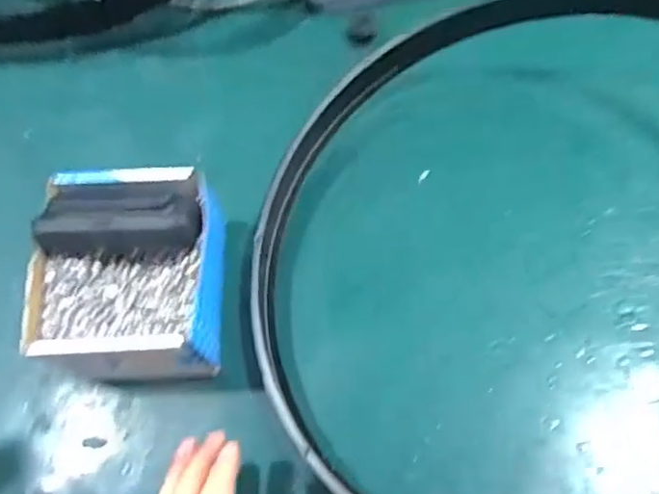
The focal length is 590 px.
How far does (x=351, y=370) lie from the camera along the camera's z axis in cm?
44.0

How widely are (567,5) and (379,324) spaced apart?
0.299 m

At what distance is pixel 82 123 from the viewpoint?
23.29 inches

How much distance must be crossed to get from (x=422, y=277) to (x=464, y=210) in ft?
0.245

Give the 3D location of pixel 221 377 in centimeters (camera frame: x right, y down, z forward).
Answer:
(-8.0, 10.3, 46.3)

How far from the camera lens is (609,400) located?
1.369 feet

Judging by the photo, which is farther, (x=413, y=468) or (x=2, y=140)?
(x=2, y=140)

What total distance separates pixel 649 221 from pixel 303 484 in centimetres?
35.2

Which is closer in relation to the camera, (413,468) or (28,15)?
(413,468)

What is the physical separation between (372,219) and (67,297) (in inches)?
8.91

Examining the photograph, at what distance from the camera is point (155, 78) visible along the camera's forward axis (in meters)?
0.605

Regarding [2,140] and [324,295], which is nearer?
[324,295]

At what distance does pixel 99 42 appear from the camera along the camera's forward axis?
61.2 cm

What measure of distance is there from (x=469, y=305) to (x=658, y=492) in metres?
0.199

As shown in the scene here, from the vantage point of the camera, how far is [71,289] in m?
0.439

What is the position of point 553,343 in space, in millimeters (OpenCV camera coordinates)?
(179, 77, 446)

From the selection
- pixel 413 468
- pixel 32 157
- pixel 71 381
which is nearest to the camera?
pixel 413 468

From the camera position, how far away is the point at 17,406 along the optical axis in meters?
0.463

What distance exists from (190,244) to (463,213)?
0.220m

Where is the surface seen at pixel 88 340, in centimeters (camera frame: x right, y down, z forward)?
(-15.7, 6.6, 42.2)

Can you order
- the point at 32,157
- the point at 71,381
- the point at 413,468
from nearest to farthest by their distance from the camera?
the point at 413,468 < the point at 71,381 < the point at 32,157

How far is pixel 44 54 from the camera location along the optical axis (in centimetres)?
61.4

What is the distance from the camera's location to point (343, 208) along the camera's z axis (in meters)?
0.495
